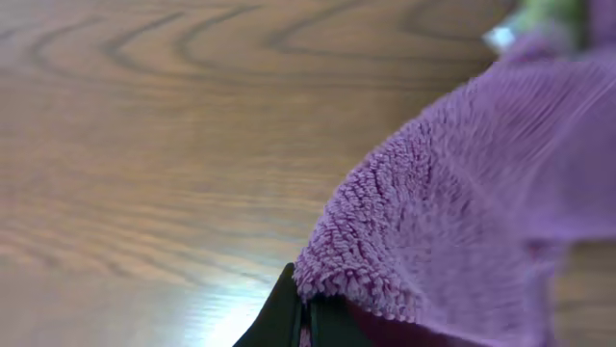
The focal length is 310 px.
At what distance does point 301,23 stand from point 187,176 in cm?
19.3

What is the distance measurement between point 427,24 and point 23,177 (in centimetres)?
47.2

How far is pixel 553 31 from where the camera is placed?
238mm

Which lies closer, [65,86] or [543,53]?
[543,53]

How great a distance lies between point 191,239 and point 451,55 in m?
0.30

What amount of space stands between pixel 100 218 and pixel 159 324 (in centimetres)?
12.9

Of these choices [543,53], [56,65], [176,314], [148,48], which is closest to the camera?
[543,53]

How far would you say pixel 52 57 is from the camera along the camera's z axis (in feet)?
1.23

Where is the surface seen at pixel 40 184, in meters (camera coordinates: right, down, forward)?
(-0.304, 0.014, 0.356)

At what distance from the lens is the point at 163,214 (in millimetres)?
318

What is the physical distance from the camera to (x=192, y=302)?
299 mm

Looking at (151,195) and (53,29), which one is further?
(53,29)

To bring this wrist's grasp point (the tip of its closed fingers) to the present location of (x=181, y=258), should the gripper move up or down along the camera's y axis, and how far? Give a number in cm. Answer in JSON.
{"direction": "down", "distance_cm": 5.1}

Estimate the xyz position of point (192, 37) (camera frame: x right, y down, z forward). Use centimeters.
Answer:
(-12.3, -14.7, 33.8)

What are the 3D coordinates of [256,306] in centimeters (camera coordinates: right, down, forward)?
(-4.5, 12.4, 28.6)

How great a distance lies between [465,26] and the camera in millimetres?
280

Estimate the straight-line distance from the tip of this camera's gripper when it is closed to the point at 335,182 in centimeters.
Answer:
19.5

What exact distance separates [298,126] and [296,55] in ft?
0.24

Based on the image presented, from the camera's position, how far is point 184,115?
12.90 inches

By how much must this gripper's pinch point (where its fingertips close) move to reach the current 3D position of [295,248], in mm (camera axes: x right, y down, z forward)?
(-8, 34, 190)

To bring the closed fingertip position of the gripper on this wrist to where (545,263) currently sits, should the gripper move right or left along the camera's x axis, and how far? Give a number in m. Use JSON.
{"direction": "right", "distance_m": 0.190}

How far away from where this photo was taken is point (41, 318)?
33.3 cm

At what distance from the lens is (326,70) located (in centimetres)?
30.2

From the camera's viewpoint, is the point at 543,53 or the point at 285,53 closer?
the point at 543,53

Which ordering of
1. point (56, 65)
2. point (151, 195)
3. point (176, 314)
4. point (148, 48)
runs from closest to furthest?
point (176, 314)
point (151, 195)
point (148, 48)
point (56, 65)

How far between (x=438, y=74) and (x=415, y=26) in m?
0.05

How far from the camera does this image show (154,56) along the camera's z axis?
34.5 centimetres
